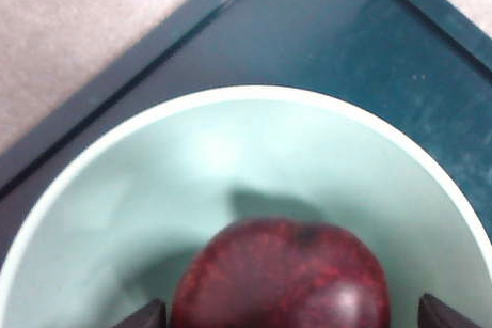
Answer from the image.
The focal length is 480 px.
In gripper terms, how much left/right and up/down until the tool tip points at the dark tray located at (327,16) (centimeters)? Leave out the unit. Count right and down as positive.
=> (1.3, -6.9)
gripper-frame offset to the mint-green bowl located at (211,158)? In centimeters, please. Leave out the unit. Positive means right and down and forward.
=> (-2.6, -2.9, 3.7)
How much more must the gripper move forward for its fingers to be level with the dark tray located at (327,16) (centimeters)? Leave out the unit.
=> 10.9
